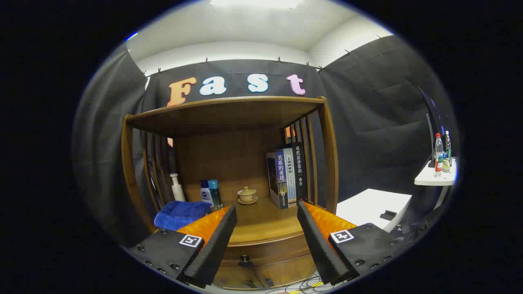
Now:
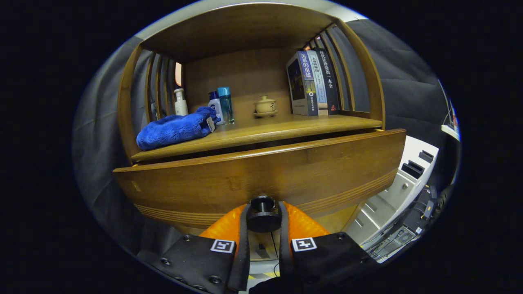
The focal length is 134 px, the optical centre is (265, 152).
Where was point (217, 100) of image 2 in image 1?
[208, 189]
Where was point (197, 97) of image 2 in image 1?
[189, 177]
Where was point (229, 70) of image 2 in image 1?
[216, 156]
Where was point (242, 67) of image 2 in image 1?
[227, 154]
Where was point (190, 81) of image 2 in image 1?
[182, 161]
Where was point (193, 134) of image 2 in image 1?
hidden
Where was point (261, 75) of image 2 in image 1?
[244, 163]
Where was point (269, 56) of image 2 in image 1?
[251, 143]
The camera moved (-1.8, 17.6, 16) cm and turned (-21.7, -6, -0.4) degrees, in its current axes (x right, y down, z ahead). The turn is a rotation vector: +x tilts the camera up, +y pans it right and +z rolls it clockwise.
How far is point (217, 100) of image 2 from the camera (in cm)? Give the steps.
In image 1: (208, 189)
Lens distortion: too large to triangulate
Depth by eye: about 40.4 cm
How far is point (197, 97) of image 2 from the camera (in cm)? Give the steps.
In image 1: (189, 177)
Lens distortion: too large to triangulate
Depth by eye: about 47.3 cm
